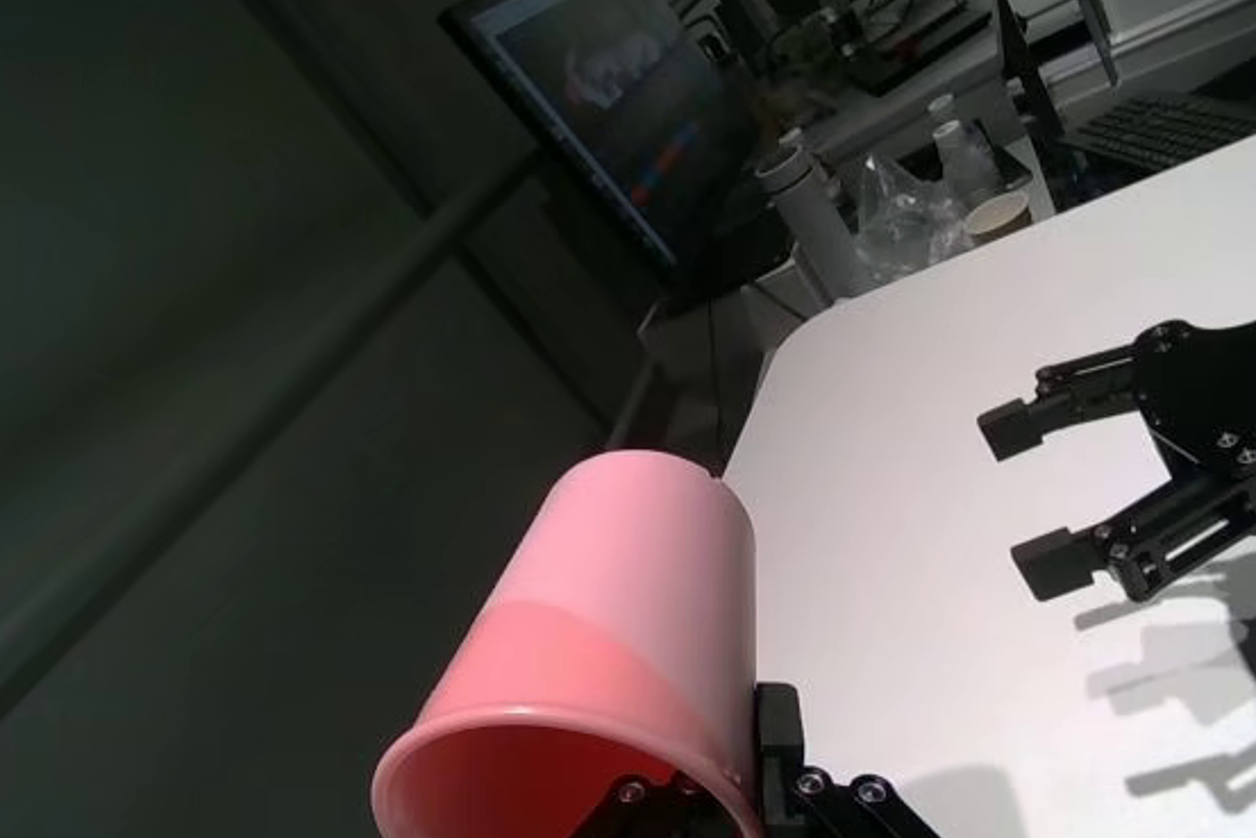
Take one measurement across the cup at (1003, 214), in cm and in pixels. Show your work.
Actual span ≈ 6.7 cm
Edge pixels: (966, 230), (1027, 205)
Apparent span = √((1027 − 966)² + (230 − 205)²) = 66 px
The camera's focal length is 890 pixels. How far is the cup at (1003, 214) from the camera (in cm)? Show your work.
Depth = focal length × actual span / apparent span = 890 × 6.7 / 66 = 90.3 cm
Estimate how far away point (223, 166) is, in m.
1.068
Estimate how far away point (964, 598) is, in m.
0.436
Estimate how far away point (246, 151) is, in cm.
110.9
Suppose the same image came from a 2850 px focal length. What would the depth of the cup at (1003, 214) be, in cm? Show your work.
Depth = focal length × actual span / apparent span = 2850 × 6.7 / 66 = 289.3 cm
